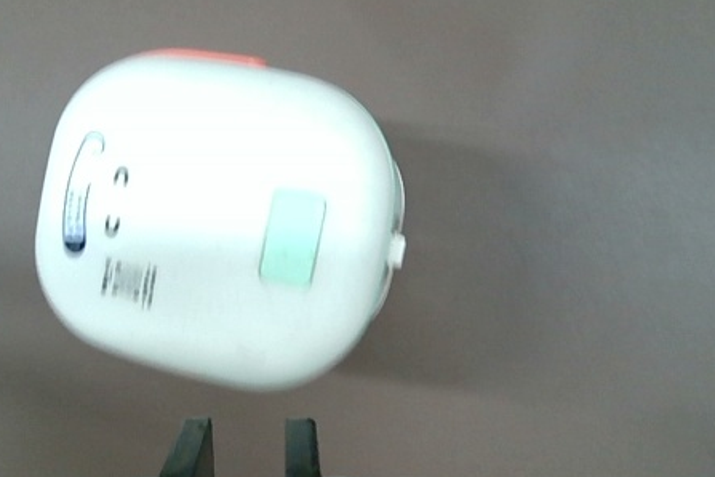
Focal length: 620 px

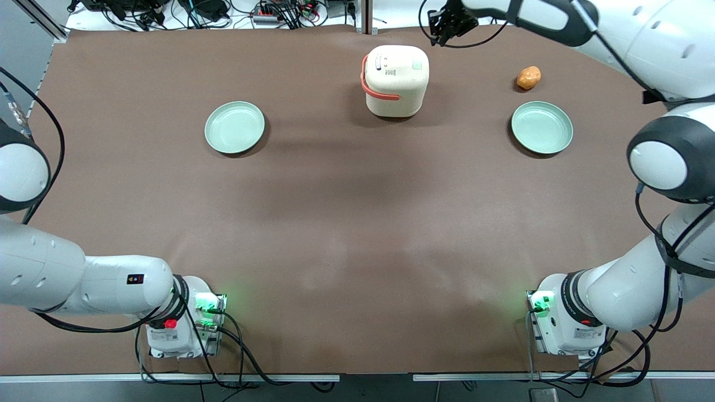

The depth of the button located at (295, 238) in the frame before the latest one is 29 cm.
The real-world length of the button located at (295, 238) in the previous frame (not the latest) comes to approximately 5 cm.
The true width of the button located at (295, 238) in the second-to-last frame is 3 cm.
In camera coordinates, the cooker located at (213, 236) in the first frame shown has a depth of 30 cm.
